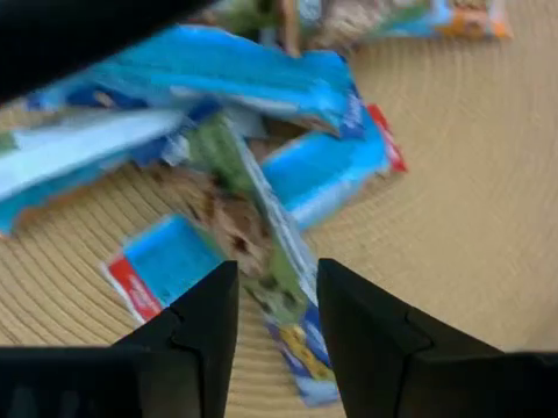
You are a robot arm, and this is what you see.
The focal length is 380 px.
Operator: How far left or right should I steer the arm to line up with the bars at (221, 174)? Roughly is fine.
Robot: 20 millimeters left
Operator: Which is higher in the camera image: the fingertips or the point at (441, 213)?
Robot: the point at (441, 213)
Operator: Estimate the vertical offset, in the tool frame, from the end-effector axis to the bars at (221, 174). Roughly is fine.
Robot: 22 millimeters up
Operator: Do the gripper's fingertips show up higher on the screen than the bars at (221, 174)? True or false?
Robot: false
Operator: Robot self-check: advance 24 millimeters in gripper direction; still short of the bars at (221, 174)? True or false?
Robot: true
